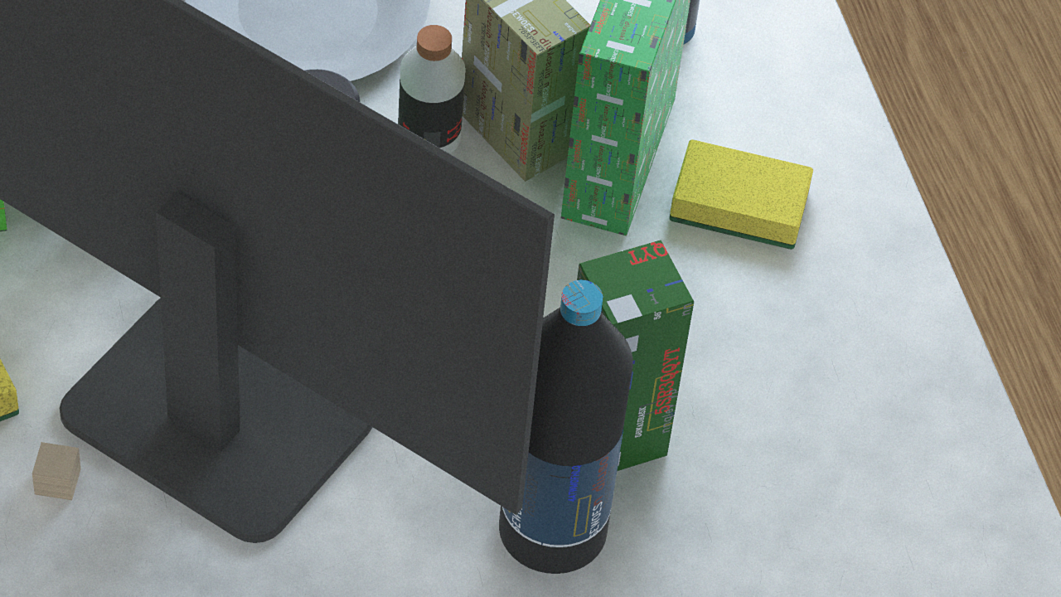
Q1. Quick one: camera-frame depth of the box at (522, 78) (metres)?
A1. 2.58 meters

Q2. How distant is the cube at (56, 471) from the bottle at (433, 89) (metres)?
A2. 0.47 meters

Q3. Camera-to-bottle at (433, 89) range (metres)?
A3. 2.61 meters

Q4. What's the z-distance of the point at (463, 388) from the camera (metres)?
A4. 2.24 meters

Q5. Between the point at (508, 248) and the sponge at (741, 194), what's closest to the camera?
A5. The point at (508, 248)

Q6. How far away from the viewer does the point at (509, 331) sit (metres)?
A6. 2.15 meters

